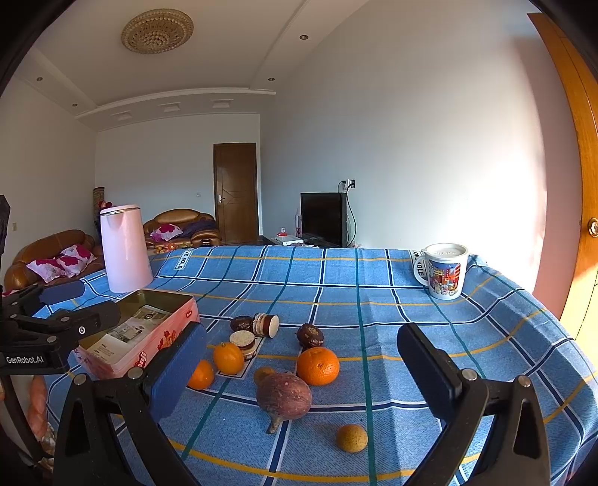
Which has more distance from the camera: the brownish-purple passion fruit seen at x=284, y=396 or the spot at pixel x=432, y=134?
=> the spot at pixel x=432, y=134
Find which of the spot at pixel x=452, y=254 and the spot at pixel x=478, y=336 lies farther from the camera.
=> the spot at pixel x=452, y=254
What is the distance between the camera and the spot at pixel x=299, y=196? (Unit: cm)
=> 284.3 cm
